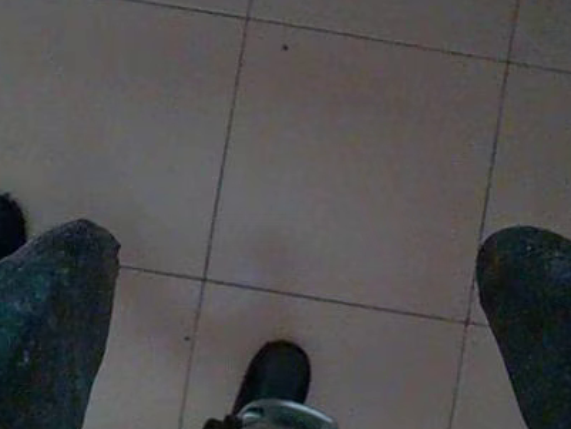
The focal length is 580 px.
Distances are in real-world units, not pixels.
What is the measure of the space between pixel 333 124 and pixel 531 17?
259mm

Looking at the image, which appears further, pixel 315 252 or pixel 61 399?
pixel 315 252

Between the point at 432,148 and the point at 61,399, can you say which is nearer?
the point at 61,399

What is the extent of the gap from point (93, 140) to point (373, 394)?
1.408 ft

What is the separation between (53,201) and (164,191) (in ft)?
0.415

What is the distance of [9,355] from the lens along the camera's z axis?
62mm

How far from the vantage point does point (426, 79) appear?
2.162 feet

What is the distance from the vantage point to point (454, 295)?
652 mm

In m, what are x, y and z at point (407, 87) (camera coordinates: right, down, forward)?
(0.140, -0.146, 0.658)

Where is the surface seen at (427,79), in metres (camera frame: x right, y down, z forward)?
(0.163, -0.156, 0.659)

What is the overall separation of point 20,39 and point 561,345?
0.693 metres

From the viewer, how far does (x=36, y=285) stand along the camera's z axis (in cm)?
7.0

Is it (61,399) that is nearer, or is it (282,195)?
(61,399)

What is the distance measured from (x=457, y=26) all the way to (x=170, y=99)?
13.36 inches

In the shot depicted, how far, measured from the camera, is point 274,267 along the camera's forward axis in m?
0.646

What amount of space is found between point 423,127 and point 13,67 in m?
0.472

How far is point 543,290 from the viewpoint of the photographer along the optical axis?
0.081 metres

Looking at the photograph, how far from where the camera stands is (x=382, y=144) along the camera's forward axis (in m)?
0.655

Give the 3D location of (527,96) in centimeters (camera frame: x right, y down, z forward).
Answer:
(27.7, -13.6, 66.0)

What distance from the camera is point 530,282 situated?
8.5 cm

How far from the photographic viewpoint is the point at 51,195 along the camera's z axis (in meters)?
0.638
